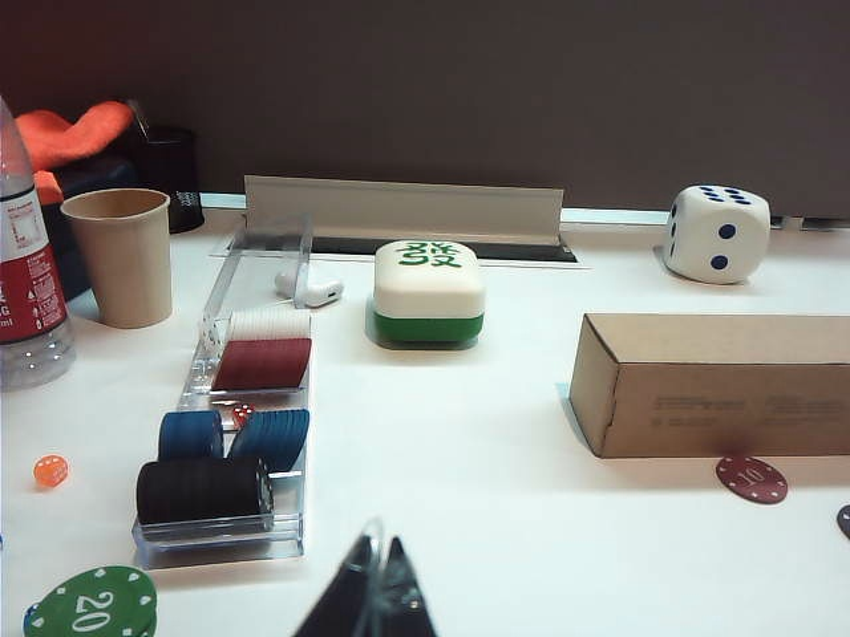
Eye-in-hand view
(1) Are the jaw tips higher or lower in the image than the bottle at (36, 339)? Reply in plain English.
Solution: The jaw tips are lower in the image.
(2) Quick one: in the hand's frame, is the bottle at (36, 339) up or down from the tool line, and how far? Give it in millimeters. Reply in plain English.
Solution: The up/down move of the end effector in its own frame that lines it up with the bottle at (36, 339) is 121 millimeters down.
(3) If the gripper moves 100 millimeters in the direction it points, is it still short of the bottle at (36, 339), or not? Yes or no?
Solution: Yes.
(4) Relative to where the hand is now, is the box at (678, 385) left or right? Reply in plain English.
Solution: Aligning the TCP with the box at (678, 385) requires a shift to the right.
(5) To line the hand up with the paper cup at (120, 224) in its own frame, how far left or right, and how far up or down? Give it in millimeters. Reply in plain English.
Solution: The in-plane displacement from the gripper axis to the paper cup at (120, 224) amounts to 220 millimeters to the left and 71 millimeters down.
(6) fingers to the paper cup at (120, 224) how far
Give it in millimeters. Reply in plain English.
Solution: Straight-line range from the fingertips to the paper cup at (120, 224): 415 millimeters.
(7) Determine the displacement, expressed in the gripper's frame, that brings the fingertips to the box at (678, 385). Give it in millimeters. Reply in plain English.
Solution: In the end effector's own frame, reaching the box at (678, 385) takes a move of 146 millimeters to the right, 122 millimeters down and 223 millimeters forward.
